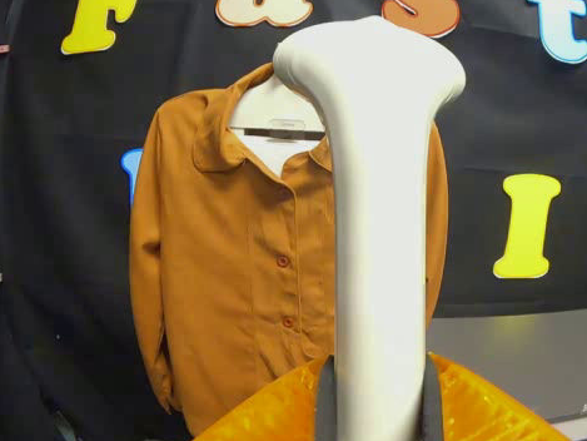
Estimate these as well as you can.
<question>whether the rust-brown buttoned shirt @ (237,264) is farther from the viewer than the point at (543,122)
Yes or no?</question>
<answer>no</answer>
